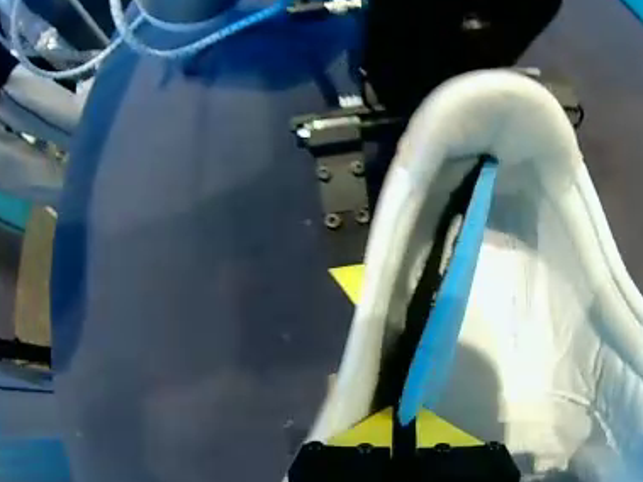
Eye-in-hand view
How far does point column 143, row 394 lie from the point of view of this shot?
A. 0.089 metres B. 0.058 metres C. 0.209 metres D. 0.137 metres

C

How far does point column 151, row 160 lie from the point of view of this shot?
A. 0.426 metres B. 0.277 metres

B

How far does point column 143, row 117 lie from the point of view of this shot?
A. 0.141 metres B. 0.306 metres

B

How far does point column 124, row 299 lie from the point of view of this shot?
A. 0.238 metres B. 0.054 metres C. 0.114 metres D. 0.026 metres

A

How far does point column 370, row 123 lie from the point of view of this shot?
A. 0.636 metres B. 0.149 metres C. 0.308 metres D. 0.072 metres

B

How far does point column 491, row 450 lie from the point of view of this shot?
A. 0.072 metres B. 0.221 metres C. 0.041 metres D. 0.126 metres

A

